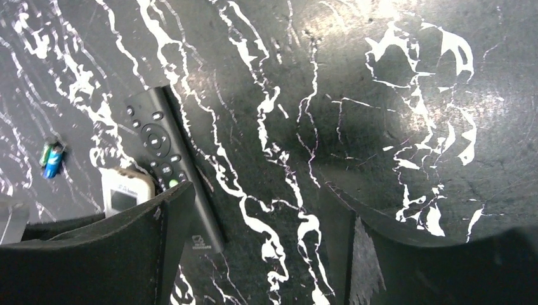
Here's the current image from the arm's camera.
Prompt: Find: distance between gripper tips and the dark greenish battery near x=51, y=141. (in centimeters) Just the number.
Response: 26.2

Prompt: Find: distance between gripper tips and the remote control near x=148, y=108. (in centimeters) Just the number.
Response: 12.4

